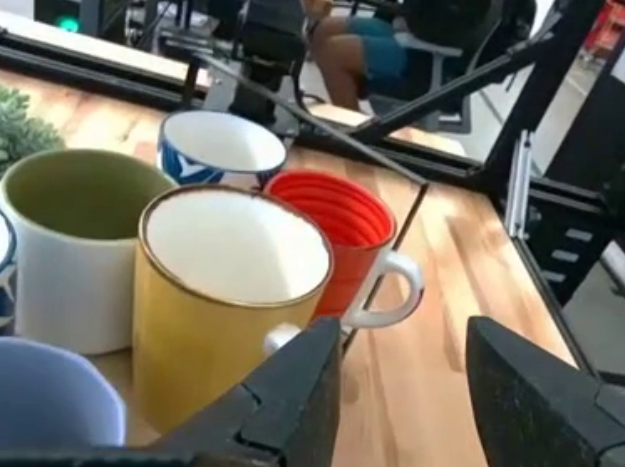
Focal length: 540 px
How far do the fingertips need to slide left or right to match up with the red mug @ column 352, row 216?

2 centimeters to the left

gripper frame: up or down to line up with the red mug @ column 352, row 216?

down

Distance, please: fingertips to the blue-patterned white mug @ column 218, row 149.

about 28 centimeters

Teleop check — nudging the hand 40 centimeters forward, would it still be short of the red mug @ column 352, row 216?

no

